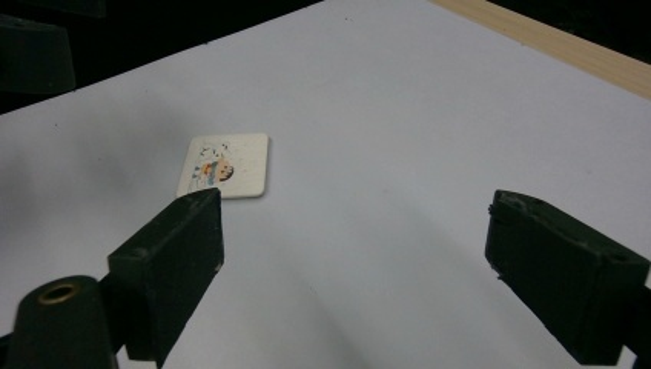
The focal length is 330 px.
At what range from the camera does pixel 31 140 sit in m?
0.259

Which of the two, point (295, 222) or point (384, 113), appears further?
point (384, 113)

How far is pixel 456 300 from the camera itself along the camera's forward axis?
174 mm

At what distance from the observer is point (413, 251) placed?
19.2cm

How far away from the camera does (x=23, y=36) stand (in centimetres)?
10.7

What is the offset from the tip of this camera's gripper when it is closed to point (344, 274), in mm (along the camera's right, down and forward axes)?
(2, 43, 72)

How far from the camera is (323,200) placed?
0.216 meters

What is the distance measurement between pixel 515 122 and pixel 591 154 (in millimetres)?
54

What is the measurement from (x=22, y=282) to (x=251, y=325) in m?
0.135

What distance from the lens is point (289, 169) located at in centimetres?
23.4

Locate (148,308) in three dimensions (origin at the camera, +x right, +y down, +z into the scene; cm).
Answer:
(-3.3, 2.3, 6.2)

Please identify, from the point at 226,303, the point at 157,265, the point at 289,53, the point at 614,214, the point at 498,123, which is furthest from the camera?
the point at 289,53

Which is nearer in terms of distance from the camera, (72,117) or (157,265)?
(157,265)

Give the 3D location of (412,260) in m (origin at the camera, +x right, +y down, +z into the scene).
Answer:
(0.049, 0.043, 0.189)

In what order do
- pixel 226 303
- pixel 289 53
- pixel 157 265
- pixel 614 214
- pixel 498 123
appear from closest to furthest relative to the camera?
pixel 157 265
pixel 226 303
pixel 614 214
pixel 498 123
pixel 289 53

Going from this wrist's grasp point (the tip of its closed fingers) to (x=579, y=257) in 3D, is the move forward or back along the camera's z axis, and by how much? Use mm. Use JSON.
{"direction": "back", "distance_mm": 46}

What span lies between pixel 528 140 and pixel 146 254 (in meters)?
0.262

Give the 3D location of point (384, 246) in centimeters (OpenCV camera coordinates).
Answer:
(3.5, 3.7, 19.5)

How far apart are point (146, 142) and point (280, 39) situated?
0.172 metres

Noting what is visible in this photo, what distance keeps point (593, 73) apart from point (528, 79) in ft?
0.275

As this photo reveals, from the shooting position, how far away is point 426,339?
163mm

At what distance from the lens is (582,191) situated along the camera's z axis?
0.214m

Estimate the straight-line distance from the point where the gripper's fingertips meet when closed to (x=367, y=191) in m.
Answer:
0.109

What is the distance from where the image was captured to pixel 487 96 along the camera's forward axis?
0.276 metres

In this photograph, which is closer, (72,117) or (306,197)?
(306,197)

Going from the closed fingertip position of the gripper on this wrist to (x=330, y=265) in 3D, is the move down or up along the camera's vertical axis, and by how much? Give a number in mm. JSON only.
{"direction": "down", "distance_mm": 39}

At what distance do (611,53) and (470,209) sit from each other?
285 millimetres
